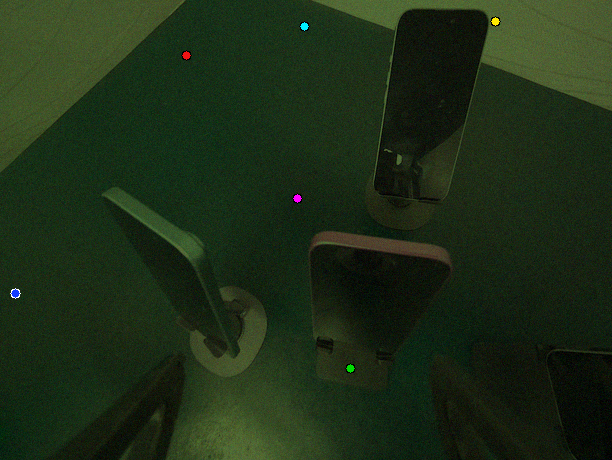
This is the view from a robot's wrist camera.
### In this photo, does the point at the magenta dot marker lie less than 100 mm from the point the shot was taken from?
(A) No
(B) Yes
(A) No

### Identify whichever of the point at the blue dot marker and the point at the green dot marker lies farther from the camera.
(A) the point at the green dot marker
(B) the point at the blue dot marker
(B) the point at the blue dot marker

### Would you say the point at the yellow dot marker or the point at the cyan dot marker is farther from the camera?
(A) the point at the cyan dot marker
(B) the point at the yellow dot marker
(A) the point at the cyan dot marker

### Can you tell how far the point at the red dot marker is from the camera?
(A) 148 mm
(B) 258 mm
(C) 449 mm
(C) 449 mm

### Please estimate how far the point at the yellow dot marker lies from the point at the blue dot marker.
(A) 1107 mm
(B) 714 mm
(B) 714 mm

